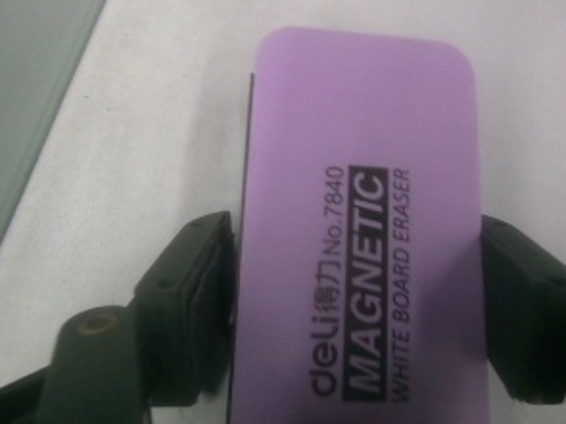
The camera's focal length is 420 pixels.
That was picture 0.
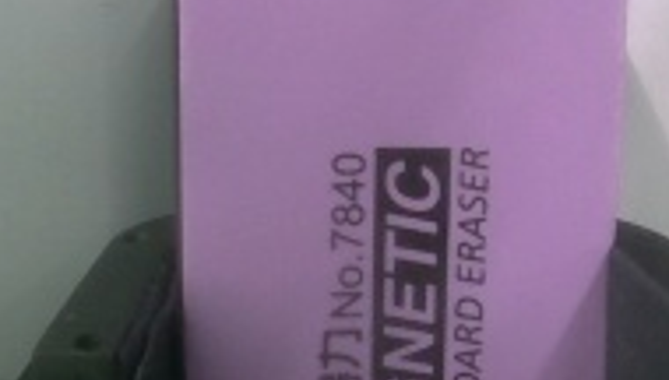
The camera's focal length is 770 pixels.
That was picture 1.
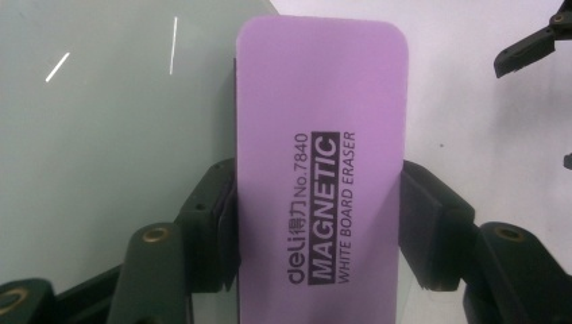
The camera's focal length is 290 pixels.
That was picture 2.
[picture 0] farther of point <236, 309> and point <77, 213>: Point <77, 213>.
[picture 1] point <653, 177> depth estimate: 12.6 in.
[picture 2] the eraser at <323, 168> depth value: 3.2 in.
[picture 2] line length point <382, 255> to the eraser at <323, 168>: 1.3 in.
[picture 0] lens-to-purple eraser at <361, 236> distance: 2.9 in.
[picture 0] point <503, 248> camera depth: 2.9 in.
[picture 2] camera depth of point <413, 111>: 12.3 in.
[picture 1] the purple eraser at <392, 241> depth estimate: 3.2 in.
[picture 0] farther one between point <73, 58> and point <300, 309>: Point <73, 58>.
